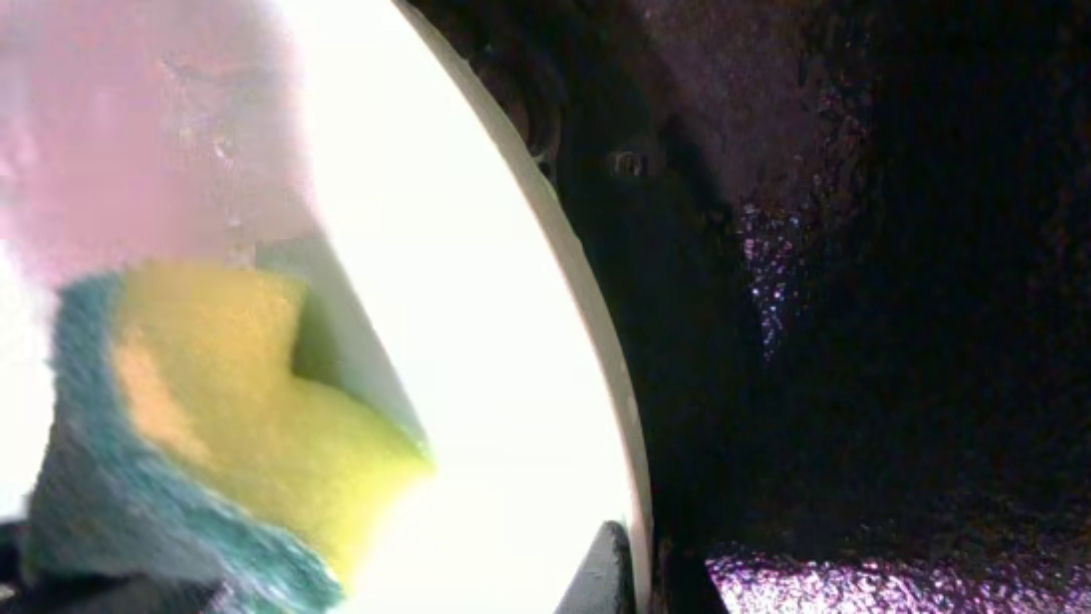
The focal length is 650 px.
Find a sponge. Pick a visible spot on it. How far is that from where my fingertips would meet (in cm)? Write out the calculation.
Where the fingertips would meet: pixel (631, 577), depth ≈ 9.5 cm
Sponge: pixel (224, 473), depth ≈ 10.0 cm
Ahead = object depth - fingertip depth = 10.0 - 9.5 = 0.5 cm
Right of the fingertips ≈ -6.3 cm
Down from the fingertips ≈ -1.4 cm
Total distance = √(ahead² + right² + down²) = √(0.5² + (-6.3)² + (-1.4)²) = 6.5 cm
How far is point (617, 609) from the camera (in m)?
0.07
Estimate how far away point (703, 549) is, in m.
0.10
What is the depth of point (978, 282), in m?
0.07
